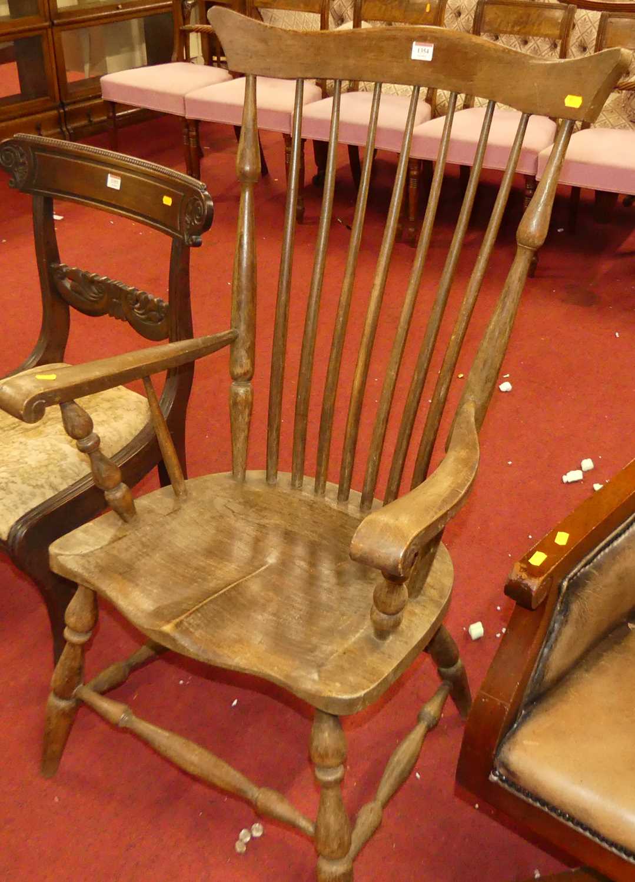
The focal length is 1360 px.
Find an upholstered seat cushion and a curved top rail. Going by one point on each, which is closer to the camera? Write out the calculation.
Upholstered seat cushion: pixel (495, 139), depth ≈ 354.3 cm
Curved top rail: pixel (435, 73), depth ≈ 185.3 cm
Comparison: 185.3 < 354.3
Closer: curved top rail
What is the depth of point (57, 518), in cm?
207.7
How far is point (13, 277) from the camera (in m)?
3.74
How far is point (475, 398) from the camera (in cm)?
185.2
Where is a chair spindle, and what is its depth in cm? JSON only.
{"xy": [376, 308], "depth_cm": 195.8}
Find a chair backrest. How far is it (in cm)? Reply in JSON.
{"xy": [416, 72], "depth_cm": 187.2}
